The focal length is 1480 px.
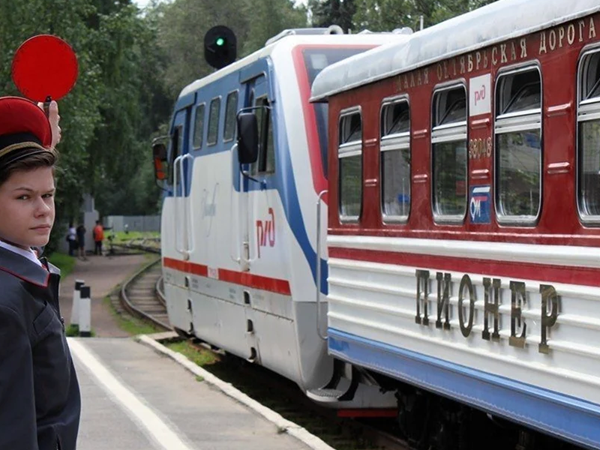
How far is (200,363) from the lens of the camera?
2029 cm

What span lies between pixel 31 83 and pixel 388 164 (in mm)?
5271

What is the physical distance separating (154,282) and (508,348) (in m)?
37.7

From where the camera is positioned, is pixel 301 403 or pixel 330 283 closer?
pixel 330 283

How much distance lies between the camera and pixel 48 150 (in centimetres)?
362

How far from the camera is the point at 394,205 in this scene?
34.9 ft

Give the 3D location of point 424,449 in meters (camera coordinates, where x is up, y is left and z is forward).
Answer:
(-1.75, -0.97, 11.53)

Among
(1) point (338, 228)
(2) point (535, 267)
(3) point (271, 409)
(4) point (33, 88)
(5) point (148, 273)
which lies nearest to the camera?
(4) point (33, 88)

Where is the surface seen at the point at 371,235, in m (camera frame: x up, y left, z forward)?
(-0.08, -0.53, 11.04)

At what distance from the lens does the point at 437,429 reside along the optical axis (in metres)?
11.0

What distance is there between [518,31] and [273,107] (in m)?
5.67

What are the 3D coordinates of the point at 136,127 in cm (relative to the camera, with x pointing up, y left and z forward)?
(330, 556, 5000)

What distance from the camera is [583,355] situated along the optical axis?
722cm

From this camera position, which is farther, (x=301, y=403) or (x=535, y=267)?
(x=301, y=403)

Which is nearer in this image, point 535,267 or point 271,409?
point 535,267

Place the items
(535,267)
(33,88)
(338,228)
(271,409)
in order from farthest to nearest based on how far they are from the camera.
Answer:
1. (271,409)
2. (338,228)
3. (535,267)
4. (33,88)

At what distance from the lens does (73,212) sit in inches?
1839

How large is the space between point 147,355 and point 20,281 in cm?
1615

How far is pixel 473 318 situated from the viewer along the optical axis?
883cm

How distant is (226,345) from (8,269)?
13.1 m

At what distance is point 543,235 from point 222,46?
1164 cm

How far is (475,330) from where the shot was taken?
880cm

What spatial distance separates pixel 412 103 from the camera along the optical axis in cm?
1017
